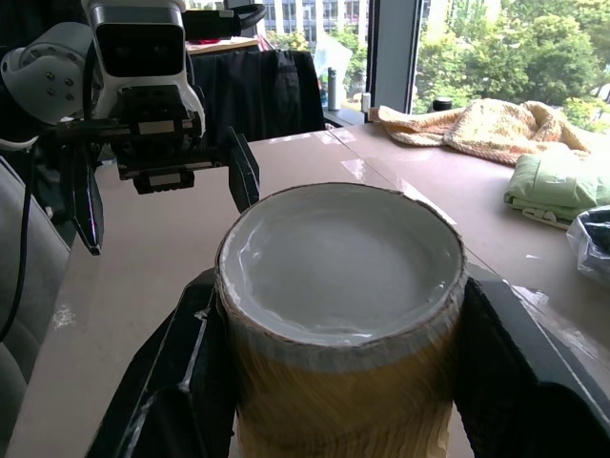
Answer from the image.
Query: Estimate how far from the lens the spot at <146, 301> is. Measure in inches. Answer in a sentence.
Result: Looking through the camera, the spot at <146, 301> is about 13.5 inches away.
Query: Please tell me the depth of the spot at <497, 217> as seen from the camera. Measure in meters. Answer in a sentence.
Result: From the lens, the spot at <497, 217> is about 0.430 meters away.
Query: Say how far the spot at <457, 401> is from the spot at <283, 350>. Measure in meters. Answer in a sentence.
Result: In the real scene, the spot at <457, 401> and the spot at <283, 350> are separated by 0.040 meters, point to point.
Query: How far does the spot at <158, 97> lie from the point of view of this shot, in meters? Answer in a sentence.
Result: From the lens, the spot at <158, 97> is about 0.211 meters away.
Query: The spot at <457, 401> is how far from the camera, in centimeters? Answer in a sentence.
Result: Relative to the camera, the spot at <457, 401> sits at a depth of 7.5 centimeters.
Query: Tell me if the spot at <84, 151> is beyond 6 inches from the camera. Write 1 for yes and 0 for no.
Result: 1
